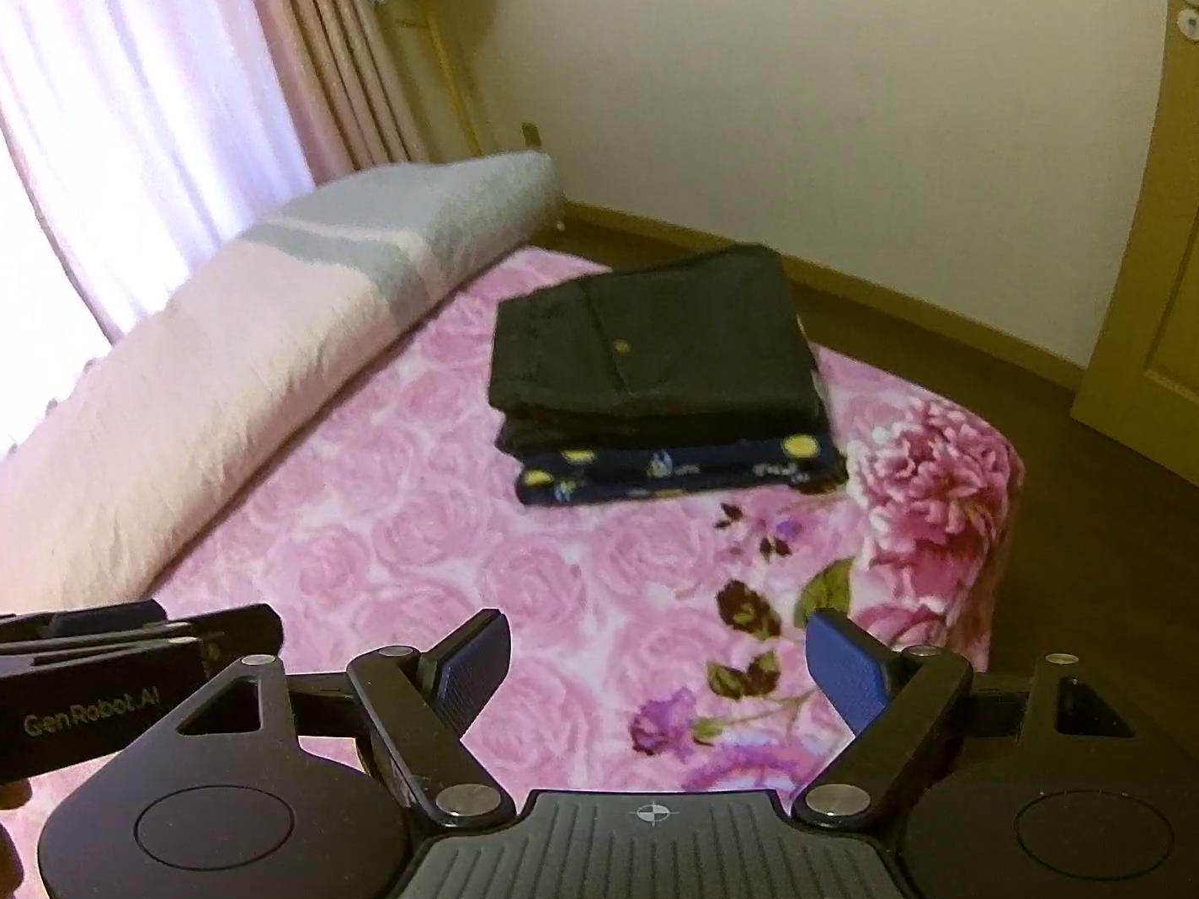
Prompt: Longest visible extent of the black garment near (694, 350)? Measure in mm.
Response: 296

Prompt: How far does the black garment near (694, 350) lie from the point of view of this shot? Measure in mm.
Response: 573

Prompt: The pink floral bed cover — depth? Measure in mm.
Response: 514

